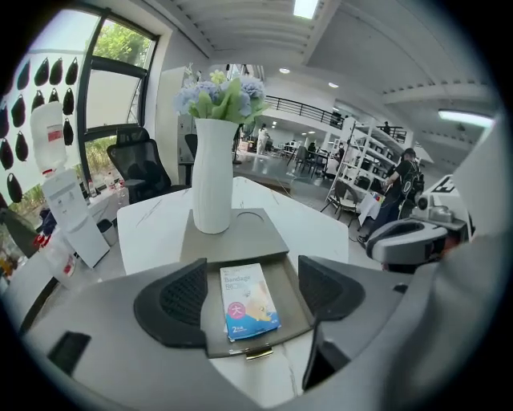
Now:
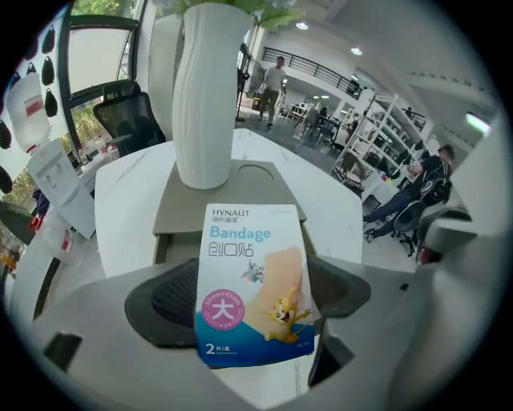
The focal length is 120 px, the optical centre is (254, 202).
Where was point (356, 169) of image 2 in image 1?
[349, 195]
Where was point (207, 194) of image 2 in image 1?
[215, 237]
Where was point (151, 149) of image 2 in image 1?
[166, 197]
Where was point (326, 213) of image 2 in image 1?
[312, 244]
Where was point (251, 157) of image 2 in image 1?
[246, 204]
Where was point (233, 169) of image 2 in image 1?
[233, 217]
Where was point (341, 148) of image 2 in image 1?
[333, 177]
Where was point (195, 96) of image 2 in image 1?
[206, 176]
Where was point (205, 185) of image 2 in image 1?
[214, 230]
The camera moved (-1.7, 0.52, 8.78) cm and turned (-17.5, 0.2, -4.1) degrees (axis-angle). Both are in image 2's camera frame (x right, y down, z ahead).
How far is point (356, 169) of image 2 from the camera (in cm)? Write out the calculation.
Match in image 1: (349, 195)
Lens distortion: too large to triangulate
Depth by eye: about 181.1 cm
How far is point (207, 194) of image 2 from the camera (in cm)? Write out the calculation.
Match in image 1: (215, 237)
Lens distortion: small
Without the rotation = (215, 237) rotated by (17.5, -0.2, 4.1) degrees = (215, 197)
Parallax in x = 215 - 207 = 8 px, too small to triangulate
Depth by eye: about 19.4 cm
